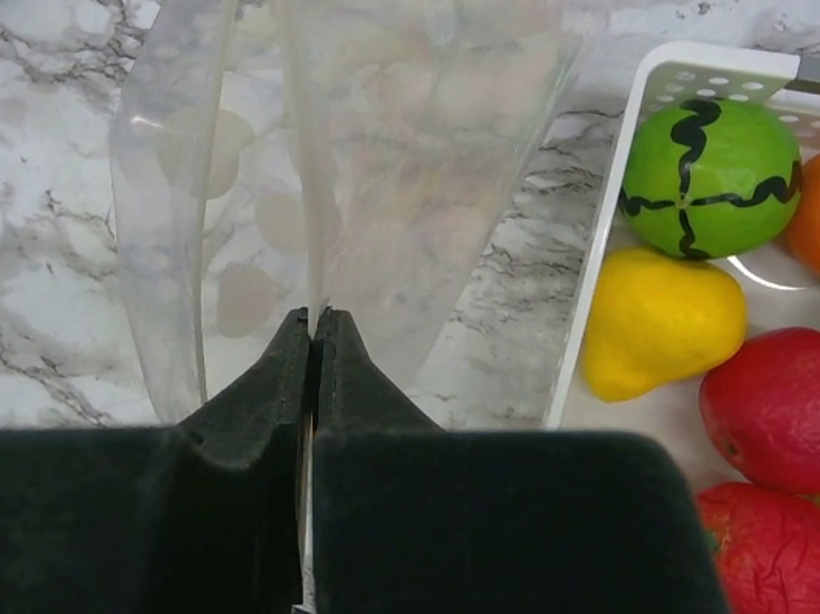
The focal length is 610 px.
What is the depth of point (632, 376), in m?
0.31
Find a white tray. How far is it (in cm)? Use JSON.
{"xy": [794, 87], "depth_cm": 26.9}
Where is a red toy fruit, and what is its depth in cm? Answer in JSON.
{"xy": [769, 401], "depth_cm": 27.1}
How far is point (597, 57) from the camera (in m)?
0.36
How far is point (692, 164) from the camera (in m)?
0.27
